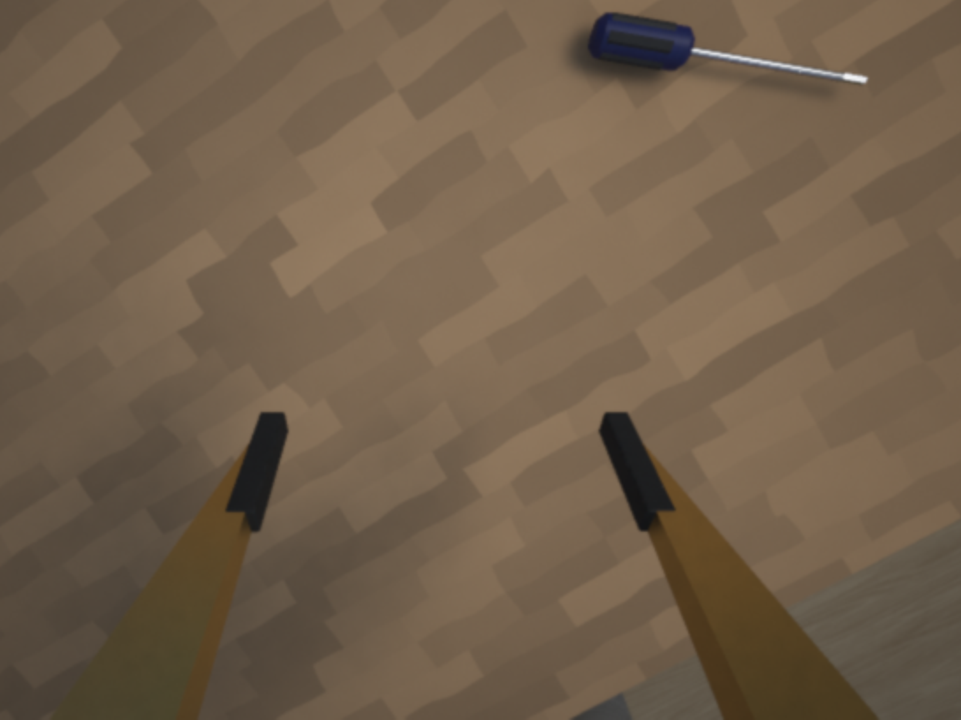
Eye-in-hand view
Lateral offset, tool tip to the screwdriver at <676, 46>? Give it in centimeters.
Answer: Right by 10 centimeters
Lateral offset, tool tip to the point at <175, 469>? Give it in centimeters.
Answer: Left by 14 centimeters
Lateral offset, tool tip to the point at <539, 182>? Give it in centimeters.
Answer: Right by 5 centimeters
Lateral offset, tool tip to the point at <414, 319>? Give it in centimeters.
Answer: Left by 1 centimeter
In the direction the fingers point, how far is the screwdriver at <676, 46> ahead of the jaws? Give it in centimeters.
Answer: 12 centimeters
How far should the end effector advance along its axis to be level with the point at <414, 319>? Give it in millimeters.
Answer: 93 millimeters
